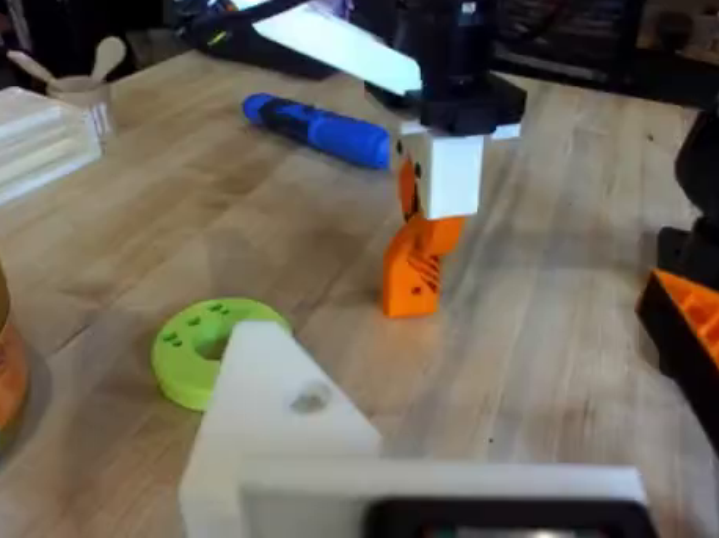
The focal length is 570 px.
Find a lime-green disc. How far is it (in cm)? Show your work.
Position in the image: (192, 336)
Edge pixels: (161, 388), (253, 301)
Span in pixels = √((253 − 161)² + (388 − 301)²) = 127 px
Physical span ≈ 8.4 cm
Distance from the camera = focal length × physical span ÷ span in pixels = 570 × 8.4 ÷ 127 = 37.7 cm
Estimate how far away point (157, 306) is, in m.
0.423
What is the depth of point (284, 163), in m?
0.621
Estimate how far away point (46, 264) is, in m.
0.454
